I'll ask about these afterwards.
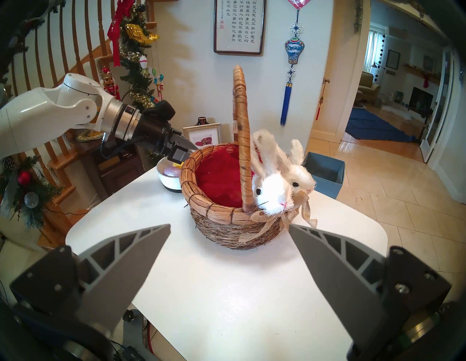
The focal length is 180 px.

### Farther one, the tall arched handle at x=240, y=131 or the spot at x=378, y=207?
The spot at x=378, y=207

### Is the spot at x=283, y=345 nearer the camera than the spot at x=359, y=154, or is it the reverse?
The spot at x=283, y=345

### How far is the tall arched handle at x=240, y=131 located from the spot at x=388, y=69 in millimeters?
6938 millimeters

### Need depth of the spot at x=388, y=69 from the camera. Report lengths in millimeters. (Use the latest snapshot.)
4143 millimeters

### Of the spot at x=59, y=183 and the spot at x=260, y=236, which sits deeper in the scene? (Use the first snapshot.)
The spot at x=59, y=183

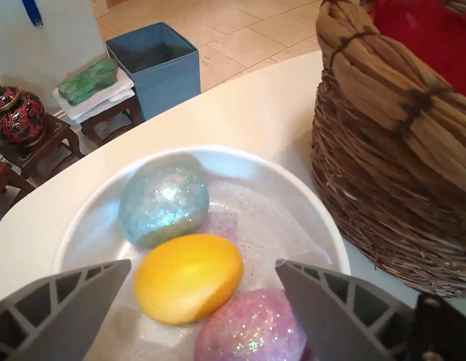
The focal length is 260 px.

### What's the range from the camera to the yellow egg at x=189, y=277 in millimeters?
106 millimeters

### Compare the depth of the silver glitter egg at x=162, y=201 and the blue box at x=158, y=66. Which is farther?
The blue box

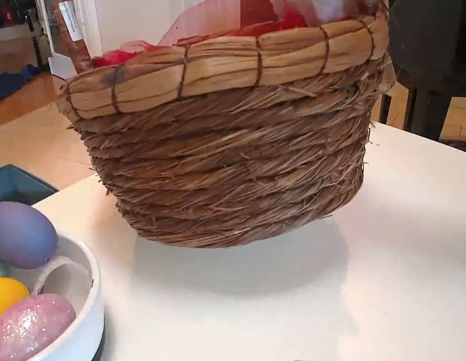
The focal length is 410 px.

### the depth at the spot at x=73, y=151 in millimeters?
2383 millimeters

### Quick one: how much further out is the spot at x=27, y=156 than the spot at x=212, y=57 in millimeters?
2152 millimeters

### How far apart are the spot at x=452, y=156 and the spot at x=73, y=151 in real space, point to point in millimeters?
2245 millimeters

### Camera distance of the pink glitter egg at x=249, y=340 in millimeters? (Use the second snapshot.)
93 millimeters

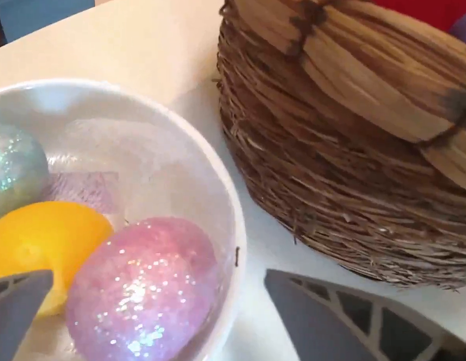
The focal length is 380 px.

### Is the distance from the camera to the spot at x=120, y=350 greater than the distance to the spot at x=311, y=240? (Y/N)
N

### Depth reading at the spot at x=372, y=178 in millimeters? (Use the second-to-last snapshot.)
446 millimeters

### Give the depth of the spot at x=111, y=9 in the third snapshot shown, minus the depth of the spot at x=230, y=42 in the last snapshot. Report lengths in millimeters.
3024 millimeters

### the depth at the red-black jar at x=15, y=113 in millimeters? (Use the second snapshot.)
739 millimeters

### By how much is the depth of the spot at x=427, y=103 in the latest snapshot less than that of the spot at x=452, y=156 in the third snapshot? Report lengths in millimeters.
396 millimeters

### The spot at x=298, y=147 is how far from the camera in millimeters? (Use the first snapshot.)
275 millimeters

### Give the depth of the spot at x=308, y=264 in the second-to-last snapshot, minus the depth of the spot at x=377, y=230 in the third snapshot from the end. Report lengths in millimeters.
183 millimeters

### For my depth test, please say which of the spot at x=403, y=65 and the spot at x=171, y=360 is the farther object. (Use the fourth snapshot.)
The spot at x=171, y=360

